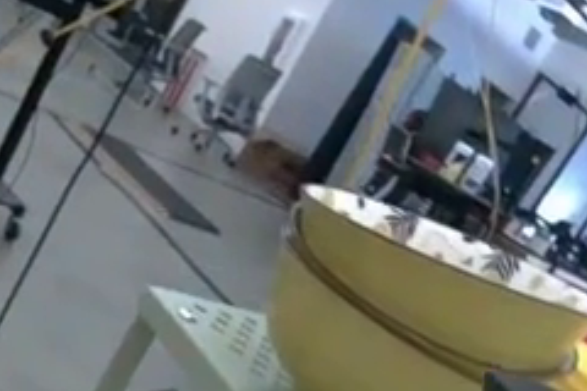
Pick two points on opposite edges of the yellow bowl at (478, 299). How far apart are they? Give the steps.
True span ≈ 10.0 cm
Edges: (301, 234), (583, 339)
Span in the image = √((583 - 301)² + (339 - 234)²) = 301 px
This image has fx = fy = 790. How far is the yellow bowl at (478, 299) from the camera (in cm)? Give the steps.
Distance = focal length · true span / span in the image = 790 · 10.0 / 301 = 26.2 cm
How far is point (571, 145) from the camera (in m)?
4.406
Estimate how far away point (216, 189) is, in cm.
484.2
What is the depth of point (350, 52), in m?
4.818
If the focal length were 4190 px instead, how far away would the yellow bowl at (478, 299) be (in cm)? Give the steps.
Distance = focal length · true span / span in the image = 4190 · 10.0 / 301 = 139.2 cm
